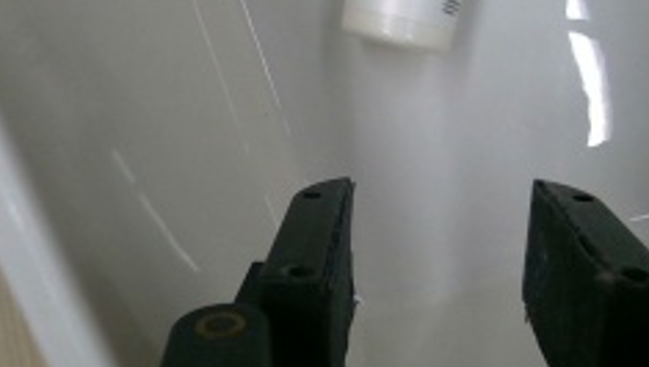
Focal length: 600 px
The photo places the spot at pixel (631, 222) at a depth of 197 mm.
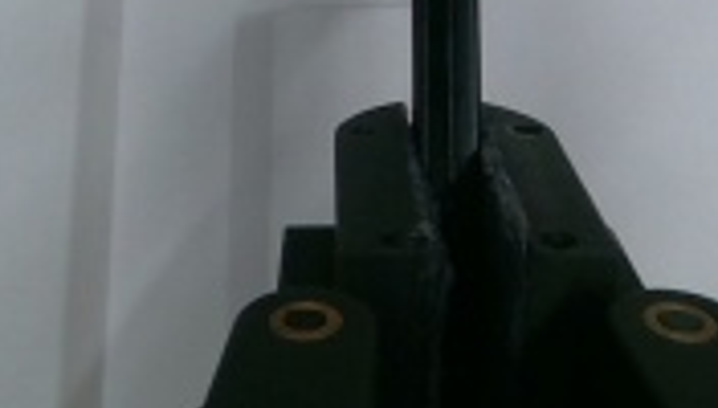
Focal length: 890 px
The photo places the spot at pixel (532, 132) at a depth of 99 mm.
